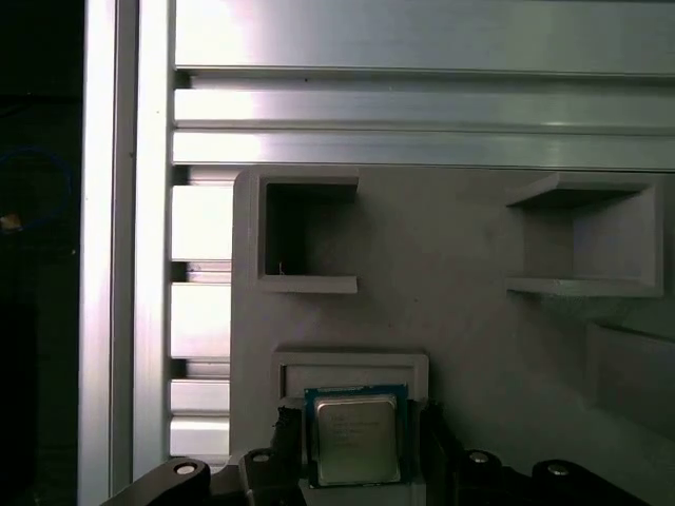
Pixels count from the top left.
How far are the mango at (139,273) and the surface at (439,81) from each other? I can't answer that: there isn't a mango in the photo.
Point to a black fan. There isn't a black fan in this view.
